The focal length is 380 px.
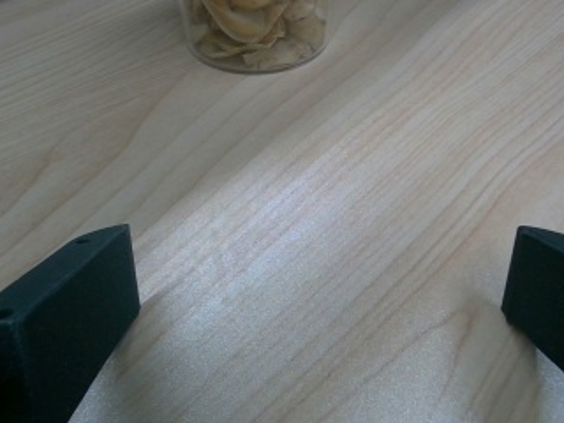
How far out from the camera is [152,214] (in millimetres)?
129

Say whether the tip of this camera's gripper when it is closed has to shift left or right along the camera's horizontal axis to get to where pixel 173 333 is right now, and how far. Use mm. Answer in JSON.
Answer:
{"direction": "left", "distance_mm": 40}

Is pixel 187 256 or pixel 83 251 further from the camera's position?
pixel 187 256

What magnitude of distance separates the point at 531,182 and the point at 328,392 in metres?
0.105

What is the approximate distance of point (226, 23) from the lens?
15.8cm

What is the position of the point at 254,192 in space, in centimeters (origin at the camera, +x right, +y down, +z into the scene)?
(-1.0, -0.6, 13.4)

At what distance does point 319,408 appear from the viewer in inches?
3.69

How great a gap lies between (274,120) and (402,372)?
0.104 meters

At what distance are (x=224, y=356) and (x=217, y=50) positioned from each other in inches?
5.08

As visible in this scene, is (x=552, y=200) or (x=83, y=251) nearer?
(x=83, y=251)

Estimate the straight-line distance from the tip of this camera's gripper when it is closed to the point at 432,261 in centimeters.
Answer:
3.7

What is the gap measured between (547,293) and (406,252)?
0.146 feet

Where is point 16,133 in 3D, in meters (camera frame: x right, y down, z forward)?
(-0.107, -0.032, 0.154)

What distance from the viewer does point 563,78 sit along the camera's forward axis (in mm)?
174

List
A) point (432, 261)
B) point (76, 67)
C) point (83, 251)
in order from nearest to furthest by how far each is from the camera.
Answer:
point (83, 251) < point (432, 261) < point (76, 67)

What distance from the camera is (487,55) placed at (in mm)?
186

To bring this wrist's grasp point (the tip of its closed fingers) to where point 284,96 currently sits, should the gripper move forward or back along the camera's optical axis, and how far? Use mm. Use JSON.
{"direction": "forward", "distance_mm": 53}

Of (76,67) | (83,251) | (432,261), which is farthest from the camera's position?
(76,67)

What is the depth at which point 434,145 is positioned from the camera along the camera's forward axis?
0.485 ft

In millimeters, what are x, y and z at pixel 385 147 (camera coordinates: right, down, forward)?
(40, -25, 147)

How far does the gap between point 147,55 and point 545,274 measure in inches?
7.25

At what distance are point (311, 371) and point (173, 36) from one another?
6.91 inches

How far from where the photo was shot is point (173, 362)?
10.0cm

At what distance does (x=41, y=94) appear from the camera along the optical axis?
16.8 cm

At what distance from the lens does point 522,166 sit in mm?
141

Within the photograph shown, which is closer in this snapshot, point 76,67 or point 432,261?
point 432,261

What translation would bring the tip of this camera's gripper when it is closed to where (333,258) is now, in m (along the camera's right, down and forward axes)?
(0.005, 0.007, 0.005)
